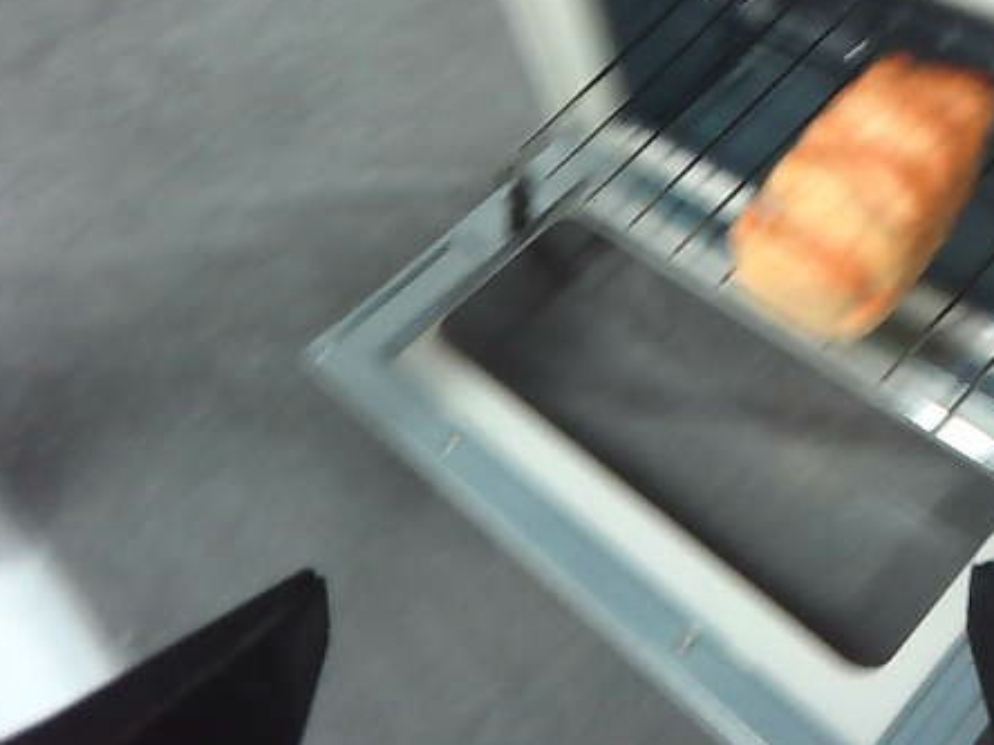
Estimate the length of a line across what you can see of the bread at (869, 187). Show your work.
Actual size ≈ 10.2 cm
Edge pixels: (781, 316), (953, 67)
Size in pixels = √((953 - 781)² + (316 - 67)²) = 303 px
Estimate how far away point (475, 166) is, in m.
0.527
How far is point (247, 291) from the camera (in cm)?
50.3
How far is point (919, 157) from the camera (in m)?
0.316
